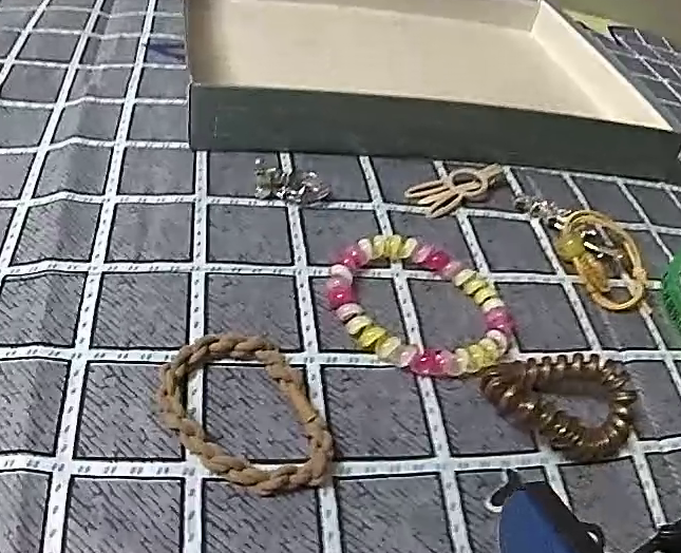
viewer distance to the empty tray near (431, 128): 316 mm.
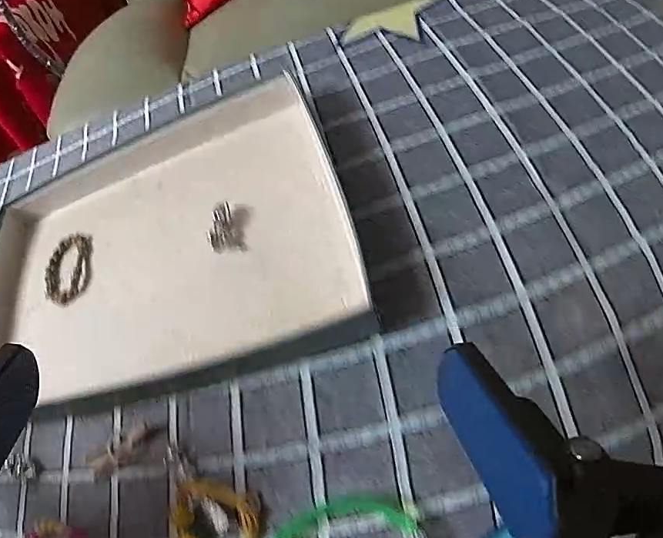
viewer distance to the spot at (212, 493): 212 mm.
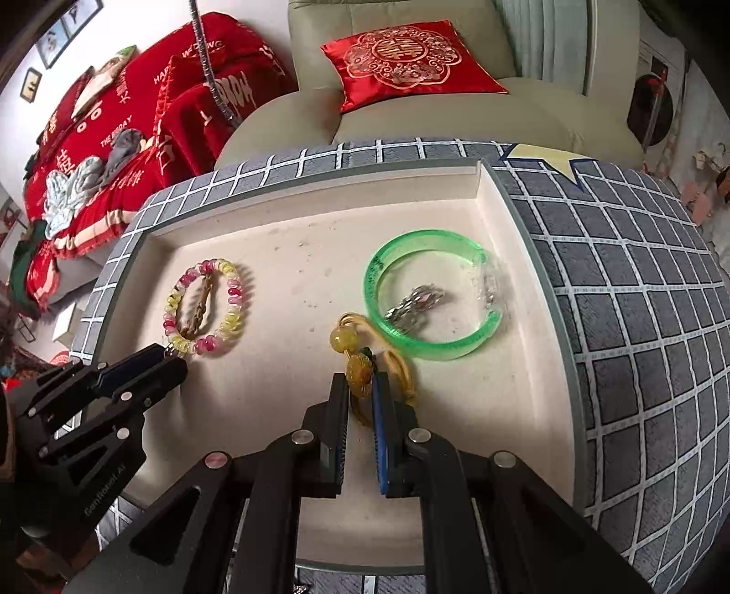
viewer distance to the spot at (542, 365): 111 mm.
